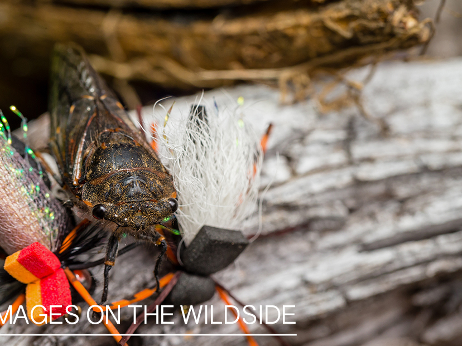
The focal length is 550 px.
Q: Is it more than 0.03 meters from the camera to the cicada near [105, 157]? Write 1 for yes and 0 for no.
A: 1
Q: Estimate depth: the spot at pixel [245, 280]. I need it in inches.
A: 2.7 inches.
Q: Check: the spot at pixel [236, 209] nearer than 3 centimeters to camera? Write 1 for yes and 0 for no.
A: 0
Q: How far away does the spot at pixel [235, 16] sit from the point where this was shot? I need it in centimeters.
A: 8.4 centimeters.
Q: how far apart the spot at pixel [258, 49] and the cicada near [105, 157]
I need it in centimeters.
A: 3.5 centimeters.
